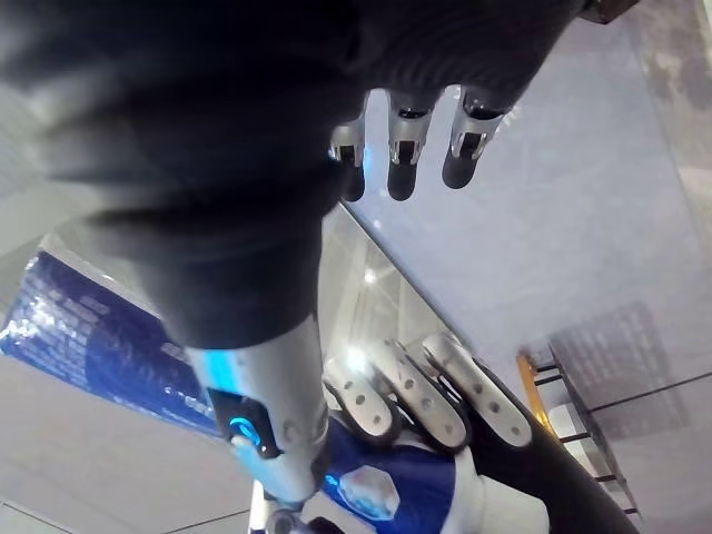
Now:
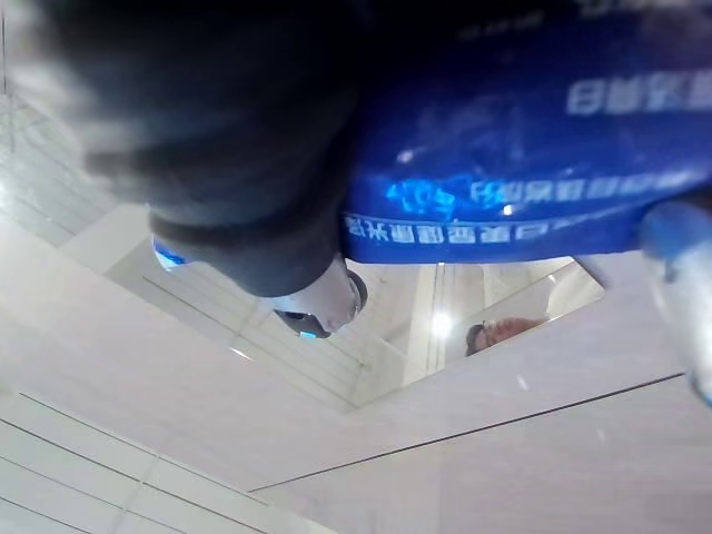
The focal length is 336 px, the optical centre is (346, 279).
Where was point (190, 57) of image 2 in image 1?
on the gripper
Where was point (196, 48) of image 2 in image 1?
on the gripper
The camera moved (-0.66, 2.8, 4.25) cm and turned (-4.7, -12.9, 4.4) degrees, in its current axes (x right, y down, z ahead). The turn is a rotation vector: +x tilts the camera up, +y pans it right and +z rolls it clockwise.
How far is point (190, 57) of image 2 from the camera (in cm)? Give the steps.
Match in image 1: it moves with the camera, so can't triangulate
Depth ~ 9.7 cm
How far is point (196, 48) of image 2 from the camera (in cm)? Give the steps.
Match in image 1: it moves with the camera, so can't triangulate
Depth ~ 9.5 cm
